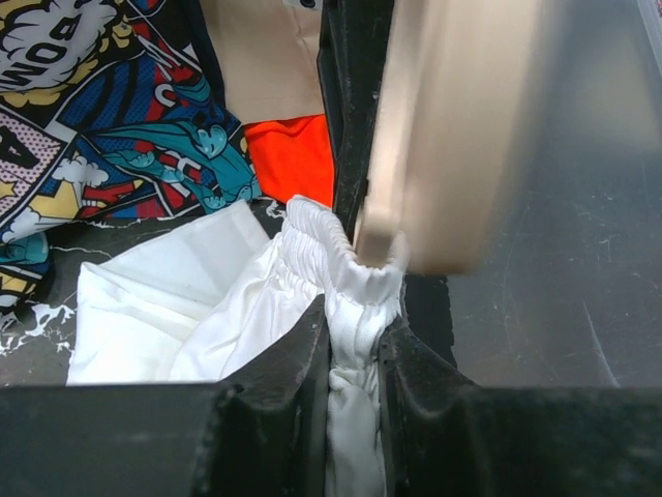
Q1. Depth estimate for pixel (638, 433), please. Measure in cm.
A1. 3.0

Q2. Who's closer to the camera, pixel (555, 228) or pixel (294, 330)?
A2. pixel (294, 330)

Q3. Checking: how far is pixel (569, 262) from my camera right now (cm)?
A3. 49.5

Q4. what is distance of pixel (423, 310) to the camera
Measure in cm.
A4. 44.7

Q5. How far from pixel (638, 433) is pixel (533, 245) (cm)?
A5. 51.0

Q6. What is the depth value of pixel (248, 33) (cm)?
A6. 43.3

Q7. How far into the scene is pixel (533, 245), counting from the camera (cm)?
A7. 49.5

